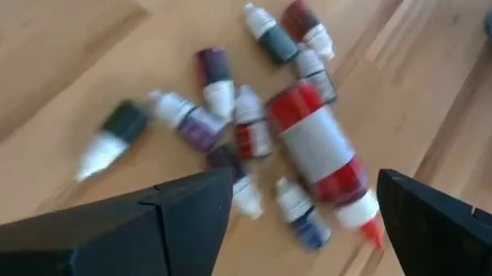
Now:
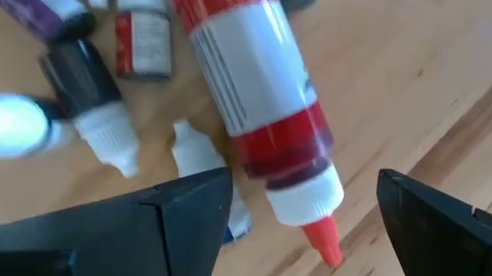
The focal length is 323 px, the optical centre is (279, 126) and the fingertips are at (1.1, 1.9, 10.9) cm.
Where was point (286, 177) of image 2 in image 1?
[344, 201]
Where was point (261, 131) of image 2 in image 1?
[327, 177]
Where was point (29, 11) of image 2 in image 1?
[197, 134]
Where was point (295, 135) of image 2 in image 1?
[345, 176]
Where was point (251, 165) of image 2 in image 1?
[324, 197]
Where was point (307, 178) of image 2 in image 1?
[356, 199]
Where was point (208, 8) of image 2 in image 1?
[293, 119]
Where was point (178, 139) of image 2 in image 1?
[282, 190]
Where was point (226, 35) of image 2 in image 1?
[303, 131]
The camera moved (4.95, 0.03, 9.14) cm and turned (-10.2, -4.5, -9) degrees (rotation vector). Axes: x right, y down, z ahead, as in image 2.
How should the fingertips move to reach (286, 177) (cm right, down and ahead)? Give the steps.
In image 1: (344, 201)
Lens distortion: small
Without the rotation = (344, 201) rotated by (10.2, 4.5, 9) degrees = (361, 154)
Shift in x = 361 - 286 = 75 px
Pixels from centre = 361 - 279 = 82 px
Depth = (focal length * move right - pixels from centre * move ahead) / shift = (323 * 4.95 - 82 * 9.14) / 75 = (1598.85 - 749.48) / 75 = 849.37 / 75 = 11.3 cm
Right of the camera = (x - centre x) * depth / focal length = (286 - 279) * 11.3 / 323 = 0.2 cm
Down from the camera = (y - centre y) * depth / focal length = (177 - 126) * 11.3 / 323 = 1.8 cm
From the fingertips = (right, down, depth) - fingertips = (0.2, 1.8, 11.3) - (1.1, 1.9, 10.9) = (-0.9, -0.1, 0.4) cm
If I closed now, would that point be between the fingertips? yes
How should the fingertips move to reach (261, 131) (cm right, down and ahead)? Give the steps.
In image 1: (327, 177)
Lens distortion: small
Without the rotation = (327, 177) rotated by (10.2, 4.5, 9) degrees = (348, 128)
Shift in x = 348 - 261 = 87 px
Pixels from centre = 348 - 279 = 69 px
Depth = (focal length * move right - pixels from centre * move ahead) / shift = (323 * 4.95 - 69 * 9.14) / 87 = (1598.85 - 630.66) / 87 = 968.19 / 87 = 11.1 cm
Right of the camera = (x - centre x) * depth / focal length = (261 - 279) * 11.1 / 323 = -0.6 cm
Down from the camera = (y - centre y) * depth / focal length = (131 - 126) * 11.1 / 323 = 0.2 cm
From the fingertips = (right, down, depth) - fingertips = (-0.6, 0.2, 11.1) - (1.1, 1.9, 10.9) = (-1.7, -1.7, 0.2) cm
If I closed now, would that point be between the fingertips? maybe
